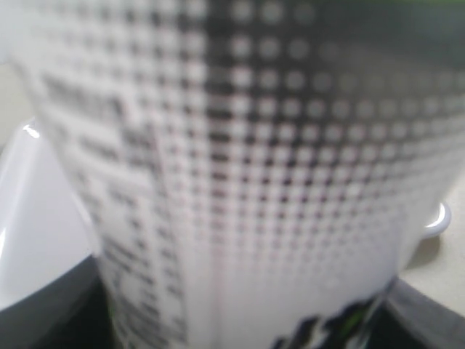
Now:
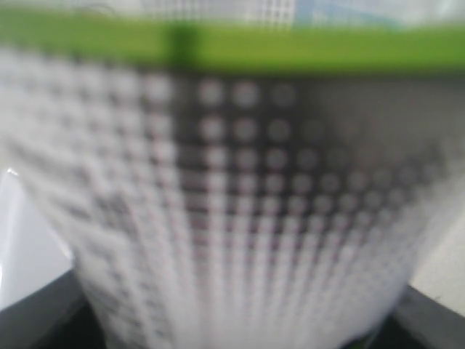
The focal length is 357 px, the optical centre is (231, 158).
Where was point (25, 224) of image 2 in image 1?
[36, 181]
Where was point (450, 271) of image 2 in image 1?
[453, 304]
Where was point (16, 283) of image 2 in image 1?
[20, 236]
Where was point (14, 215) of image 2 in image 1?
[25, 170]
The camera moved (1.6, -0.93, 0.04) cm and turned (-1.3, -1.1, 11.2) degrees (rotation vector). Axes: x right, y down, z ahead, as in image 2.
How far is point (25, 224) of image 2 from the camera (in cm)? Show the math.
Match in image 1: (36, 181)
Lens distortion: small
With the camera's turn undone = (36, 181) rotated by (1.3, 1.1, -11.2) degrees = (52, 209)
Disparity in x = 52 - 25 = 27 px
Pixels from centre = 52 - 231 = -179 px
Depth = (focal length * move right - pixels from centre * move ahead) / disparity = (357 * 1.6 - (-179) * 0.04) / 27 = (571.2 - (-7.16)) / 27 = 578.36 / 27 = 21.4 cm
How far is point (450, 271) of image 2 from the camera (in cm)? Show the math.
Match in image 1: (453, 304)
Lens distortion: small
With the camera's turn undone = (453, 304) rotated by (1.3, 1.1, -11.2) degrees = (484, 250)
Disparity in x = 484 - 450 = 34 px
Pixels from centre = 484 - 231 = 253 px
Depth = (focal length * move right - pixels from centre * move ahead) / disparity = (357 * 1.6 - 253 * 0.04) / 34 = (571.2 - 10.12) / 34 = 561.08 / 34 = 16.5 cm
